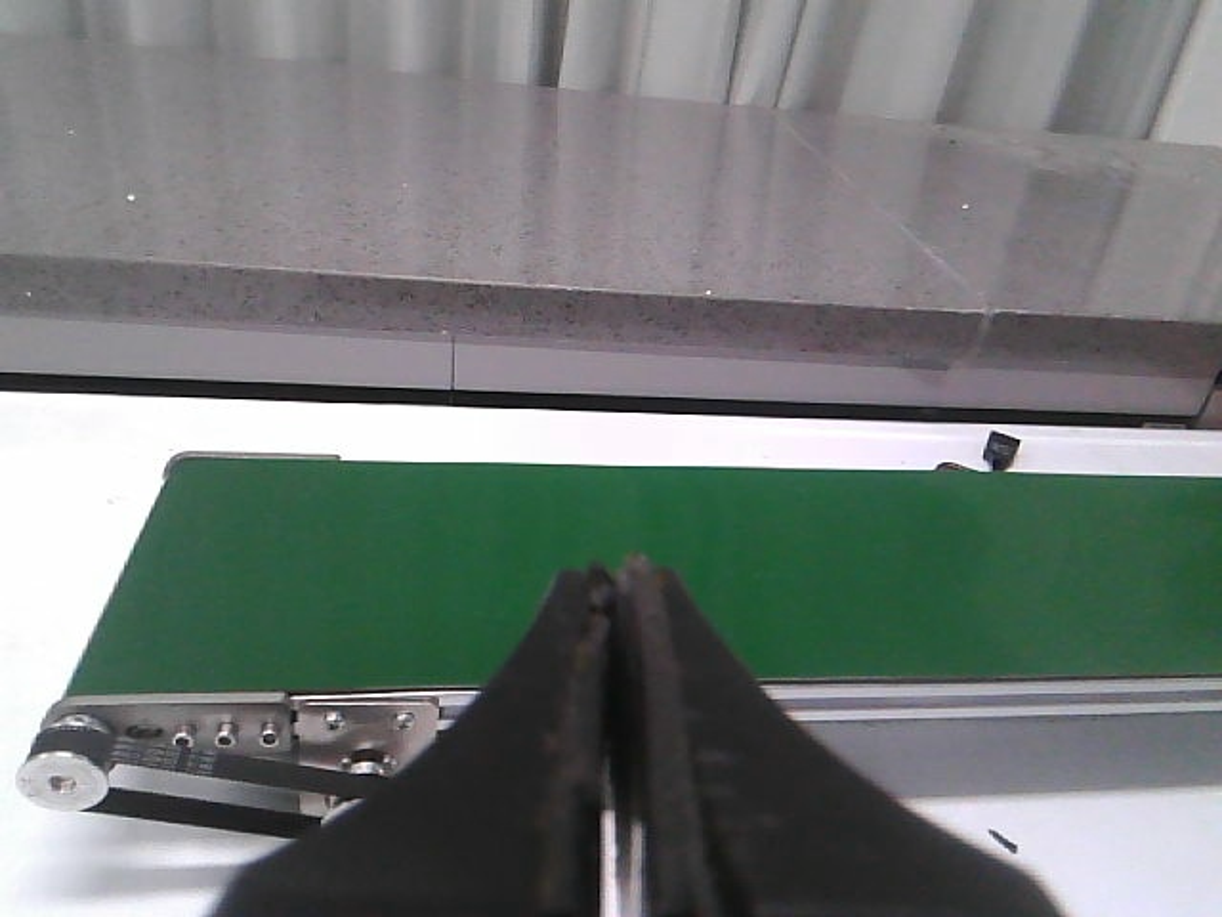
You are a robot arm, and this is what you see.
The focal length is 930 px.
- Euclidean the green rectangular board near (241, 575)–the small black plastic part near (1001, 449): 51.4 centimetres
